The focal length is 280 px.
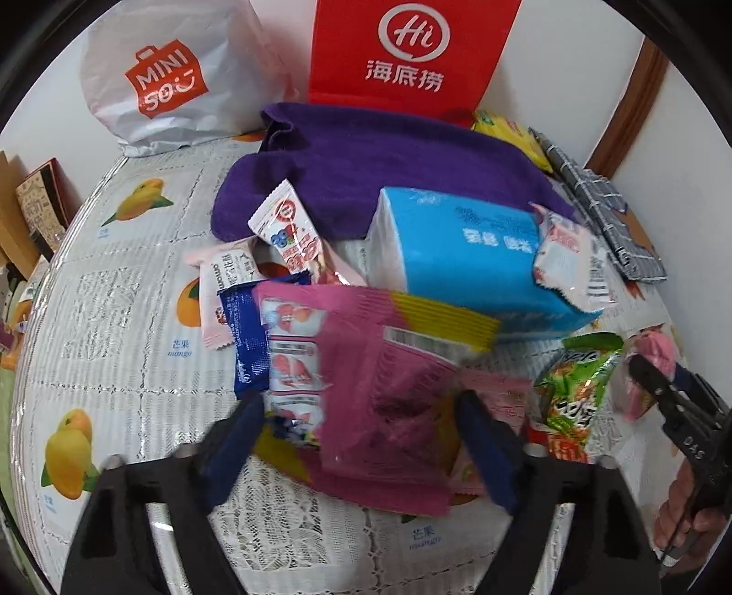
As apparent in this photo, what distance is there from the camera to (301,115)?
0.261 meters

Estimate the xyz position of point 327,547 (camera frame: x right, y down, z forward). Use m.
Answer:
(-0.016, 0.110, 0.101)

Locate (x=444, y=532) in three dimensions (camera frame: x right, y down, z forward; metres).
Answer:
(0.043, 0.111, 0.110)

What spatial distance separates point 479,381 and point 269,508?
0.416 feet

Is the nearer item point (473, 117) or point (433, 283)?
point (433, 283)

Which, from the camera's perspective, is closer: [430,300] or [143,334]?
[430,300]

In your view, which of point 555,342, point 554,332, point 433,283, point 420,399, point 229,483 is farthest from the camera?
point 555,342

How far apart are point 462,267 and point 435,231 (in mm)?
24

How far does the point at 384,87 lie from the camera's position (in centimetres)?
25.8

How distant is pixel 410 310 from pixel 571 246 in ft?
0.366

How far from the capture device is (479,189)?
0.886 ft

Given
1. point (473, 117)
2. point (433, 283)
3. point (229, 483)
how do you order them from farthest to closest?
point (473, 117) > point (433, 283) > point (229, 483)

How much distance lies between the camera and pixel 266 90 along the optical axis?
234 millimetres

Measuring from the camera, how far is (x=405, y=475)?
100 millimetres

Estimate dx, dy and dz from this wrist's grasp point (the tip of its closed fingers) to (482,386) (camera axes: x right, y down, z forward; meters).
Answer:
(0.066, 0.002, 0.008)

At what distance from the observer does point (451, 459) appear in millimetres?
126

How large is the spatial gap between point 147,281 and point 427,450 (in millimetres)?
206

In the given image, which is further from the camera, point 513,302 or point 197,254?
point 197,254

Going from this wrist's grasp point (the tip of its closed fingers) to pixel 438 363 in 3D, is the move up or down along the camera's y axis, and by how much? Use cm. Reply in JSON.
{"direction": "up", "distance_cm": 1.9}

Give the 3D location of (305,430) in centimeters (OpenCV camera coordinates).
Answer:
(-2.2, 4.4, 10.3)

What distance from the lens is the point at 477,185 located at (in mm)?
274

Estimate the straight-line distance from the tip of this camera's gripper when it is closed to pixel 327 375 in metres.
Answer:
0.038

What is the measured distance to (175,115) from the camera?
20.5 centimetres

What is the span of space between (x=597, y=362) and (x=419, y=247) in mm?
134

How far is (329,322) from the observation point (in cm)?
10.0

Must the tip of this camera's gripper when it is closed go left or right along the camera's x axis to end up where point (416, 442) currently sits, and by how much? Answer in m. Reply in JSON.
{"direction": "right", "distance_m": 0.021}

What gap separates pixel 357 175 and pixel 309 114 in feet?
0.391
